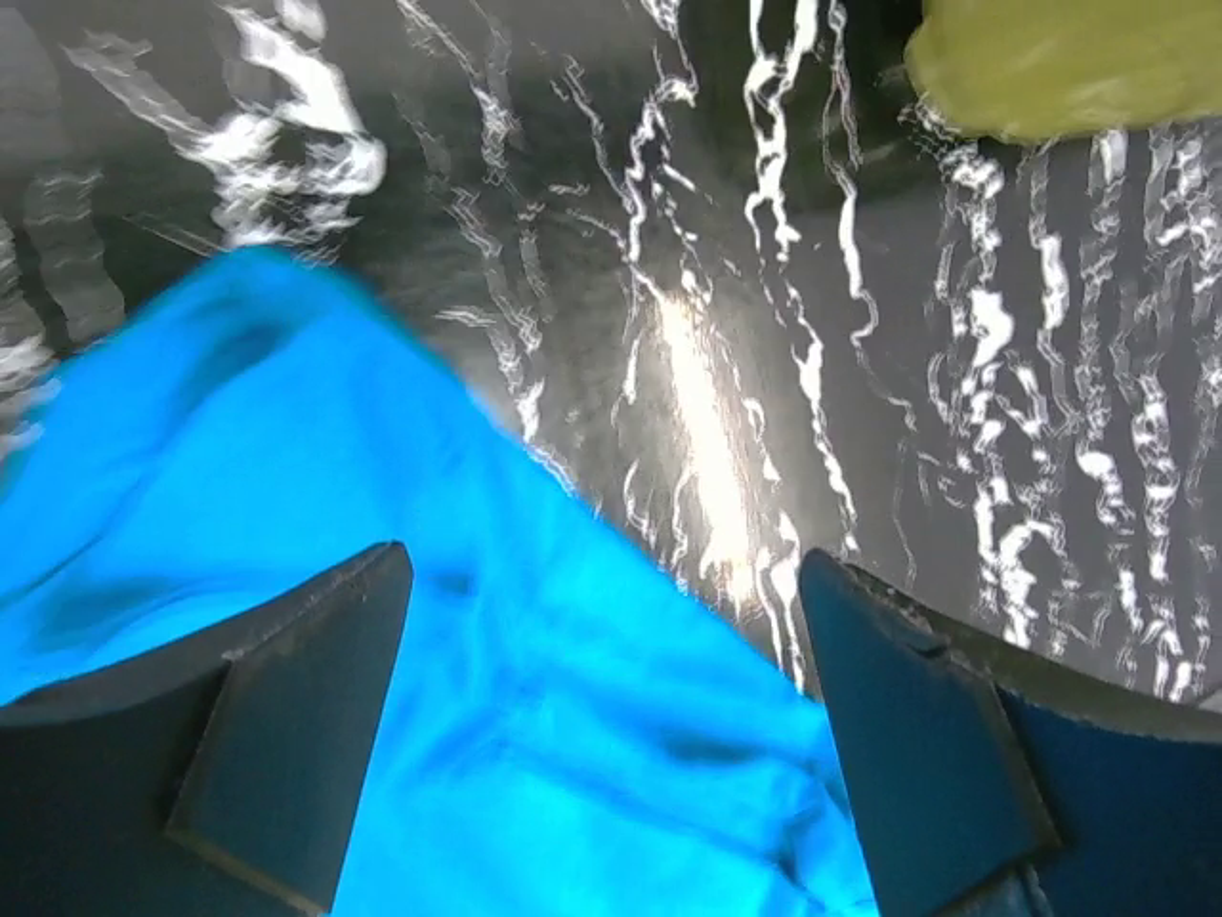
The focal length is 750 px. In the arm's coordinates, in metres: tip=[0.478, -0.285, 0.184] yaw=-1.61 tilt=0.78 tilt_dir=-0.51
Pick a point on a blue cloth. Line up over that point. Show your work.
Blue cloth: pixel (592, 753)
Going straight down, the gripper lands at: (428, 435)
Gap right in the image ~ 0.075 m
Gap up in the image ~ -0.162 m
Image right, in the arm's axes = (cos(yaw), sin(yaw)) = (cos(-1.61), sin(-1.61)) = (-0.039, -0.999)
Image up, in the arm's axes = (-sin(yaw), cos(yaw)) = (0.999, -0.039)
Move = gap right * image right + gap up * image up = 0.075 * (-0.039, -0.999) + (-0.162) * (0.999, -0.039) = (-0.165, -0.069) m
Target = tip + move = (0.478, -0.285) + (-0.165, -0.069) = (0.313, -0.354) m
Distance to move = sqrt((-0.165)**2 + (-0.069)**2) = 0.179 m
Lined up before moving (within 0.02 m)? 0.179 >= 0.02, so no
